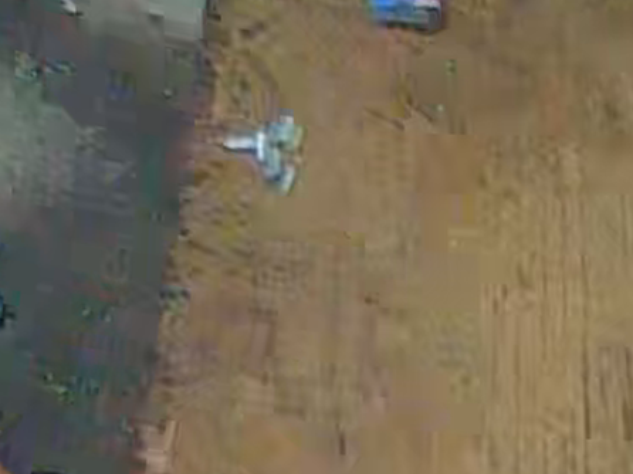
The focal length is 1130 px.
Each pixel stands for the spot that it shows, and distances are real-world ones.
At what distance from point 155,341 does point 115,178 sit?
0.139 m

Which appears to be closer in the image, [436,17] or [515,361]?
[515,361]

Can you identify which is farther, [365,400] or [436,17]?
[436,17]

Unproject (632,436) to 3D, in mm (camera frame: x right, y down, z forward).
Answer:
(239, 151, 851)

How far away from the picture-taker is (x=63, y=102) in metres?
0.943

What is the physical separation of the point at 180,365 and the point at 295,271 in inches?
4.54

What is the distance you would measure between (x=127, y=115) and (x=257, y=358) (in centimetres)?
23.2

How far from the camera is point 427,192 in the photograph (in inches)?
36.38

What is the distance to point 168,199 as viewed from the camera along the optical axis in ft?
3.063

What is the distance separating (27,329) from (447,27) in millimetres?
425

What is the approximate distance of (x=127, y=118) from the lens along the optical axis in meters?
0.948

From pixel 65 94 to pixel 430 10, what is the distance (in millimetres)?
318

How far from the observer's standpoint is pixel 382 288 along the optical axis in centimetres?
90.3

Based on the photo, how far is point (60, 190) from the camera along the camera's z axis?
92.9 centimetres

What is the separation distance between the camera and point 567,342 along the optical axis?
871 millimetres

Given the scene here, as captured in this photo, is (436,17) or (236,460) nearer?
(236,460)

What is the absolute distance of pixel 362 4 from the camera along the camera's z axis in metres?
0.987

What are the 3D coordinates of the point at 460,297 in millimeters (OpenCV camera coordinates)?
(114, 48, 894)

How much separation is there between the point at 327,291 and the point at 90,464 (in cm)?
22.0

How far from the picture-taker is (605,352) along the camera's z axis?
869 mm

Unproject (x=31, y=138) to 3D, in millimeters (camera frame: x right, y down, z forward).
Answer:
(-231, -81, 935)
